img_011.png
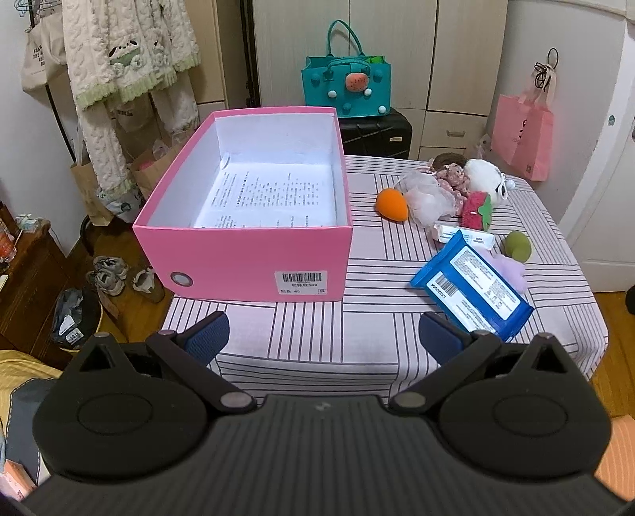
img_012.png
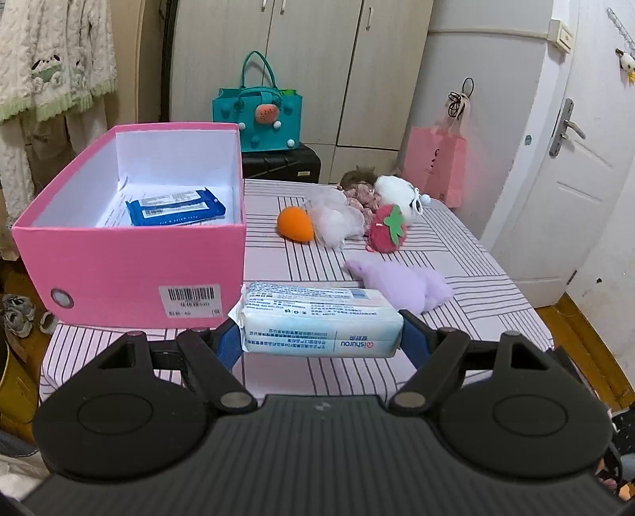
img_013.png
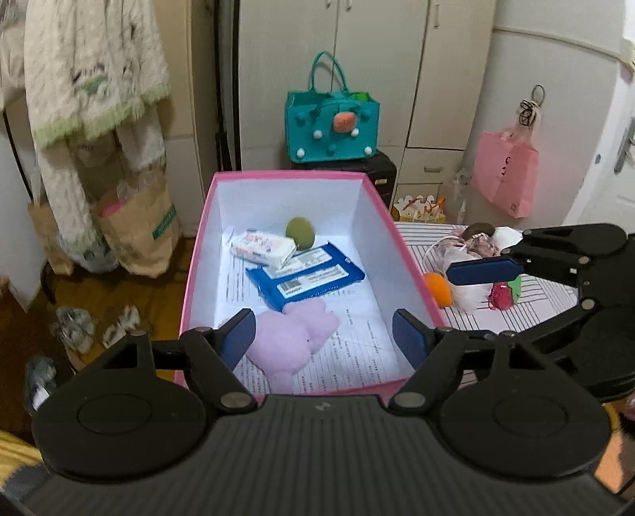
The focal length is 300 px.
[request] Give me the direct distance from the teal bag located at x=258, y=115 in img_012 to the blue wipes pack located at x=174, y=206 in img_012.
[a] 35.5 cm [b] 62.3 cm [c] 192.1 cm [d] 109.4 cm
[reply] b
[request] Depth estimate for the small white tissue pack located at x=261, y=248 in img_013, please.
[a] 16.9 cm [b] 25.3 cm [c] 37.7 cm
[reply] c
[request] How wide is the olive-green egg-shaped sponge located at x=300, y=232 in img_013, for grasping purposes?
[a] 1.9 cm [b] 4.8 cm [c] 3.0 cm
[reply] b
